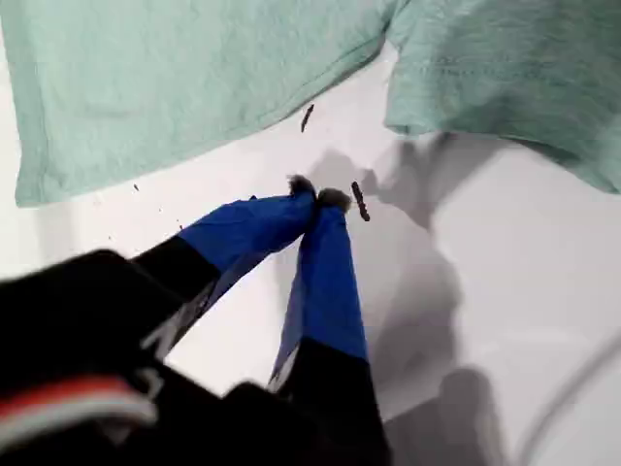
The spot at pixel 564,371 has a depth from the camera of 16.0 cm.
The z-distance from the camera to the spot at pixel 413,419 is 18.9 cm.
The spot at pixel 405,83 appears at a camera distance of 16.1 cm.
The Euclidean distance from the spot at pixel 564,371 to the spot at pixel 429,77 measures 10.7 cm.
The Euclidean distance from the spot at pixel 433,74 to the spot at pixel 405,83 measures 1.0 cm.
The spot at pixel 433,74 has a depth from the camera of 15.6 cm.
